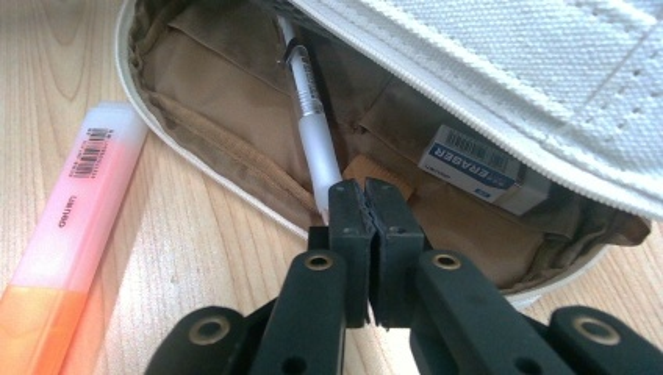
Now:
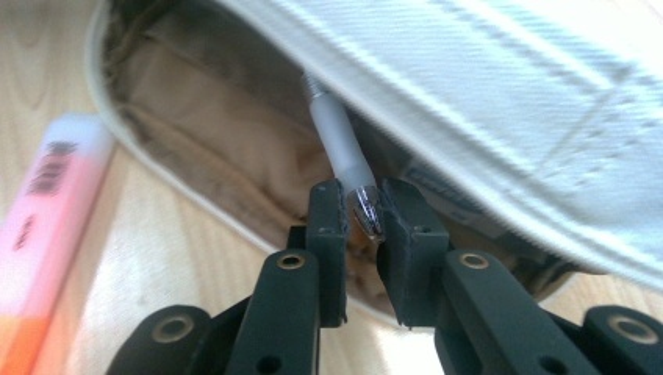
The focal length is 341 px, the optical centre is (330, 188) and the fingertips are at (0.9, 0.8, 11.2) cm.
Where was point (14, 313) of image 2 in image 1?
[58, 285]
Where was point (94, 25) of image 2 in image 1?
[122, 18]
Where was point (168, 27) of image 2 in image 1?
[191, 18]
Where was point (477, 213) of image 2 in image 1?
[503, 188]
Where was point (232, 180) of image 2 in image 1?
[256, 163]
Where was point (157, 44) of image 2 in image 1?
[180, 35]
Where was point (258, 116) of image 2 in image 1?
[280, 102]
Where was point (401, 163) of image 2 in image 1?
[424, 141]
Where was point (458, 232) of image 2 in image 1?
[481, 210]
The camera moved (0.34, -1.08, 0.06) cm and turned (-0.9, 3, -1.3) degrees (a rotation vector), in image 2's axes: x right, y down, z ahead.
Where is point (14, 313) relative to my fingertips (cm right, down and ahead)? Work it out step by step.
Match in image 1: (58, 285)
Lens distortion: small
With the camera's turn undone = (58, 285) rotated by (0.9, -3, 1.3) degrees = (27, 277)
Disparity in y = 277 − 313 = -36 px
Pixels from centre = 277 − 188 = 89 px
Depth = (focal length × move down − pixels from centre × move ahead) ÷ disparity = (341 × (-1.08) − 89 × 0.06) ÷ (-36) = (-368.28 − 5.34) ÷ (-36) = -373.62 ÷ (-36) = 10.4 cm
Right of the camera = (x − centre x) × depth ÷ focal length = (14 − 330) × 10.4 ÷ 341 = -9.6 cm
Down from the camera = (y − centre y) × depth ÷ focal length = (313 − 188) × 10.4 ÷ 341 = 3.8 cm
Offset = (right, down, depth) − fingertips = (-9.6, 3.8, 10.4) − (0.9, 0.8, 11.2) = (-10.5, 3.0, -0.8) cm
Between the fingers? no
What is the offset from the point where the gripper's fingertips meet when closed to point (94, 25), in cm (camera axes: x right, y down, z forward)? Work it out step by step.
Match in image 1: (122, 18)
Lens distortion: small
With the camera's turn undone = (122, 18) rotated by (0.9, -3, 1.3) degrees = (99, 0)
Disparity in y = 0 − 25 = -25 px
Pixels from centre = 0 − 188 = -188 px
Depth = (focal length × move down − pixels from centre × move ahead) ÷ disparity = (341 × (-1.08) − (-188) × 0.06) ÷ (-25) = (-368.28 − (-11.28)) ÷ (-25) = -357 ÷ (-25) = 14.3 cm
Right of the camera = (x − centre x) × depth ÷ focal length = (94 − 330) × 14.3 ÷ 341 = -9.9 cm
Down from the camera = (y − centre y) × depth ÷ focal length = (25 − 188) × 14.3 ÷ 341 = -6.8 cm
Offset = (right, down, depth) − fingertips = (-9.9, -6.8, 14.3) − (0.9, 0.8, 11.2) = (-10.8, -7.6, 3.1) cm
Between the fingers? no
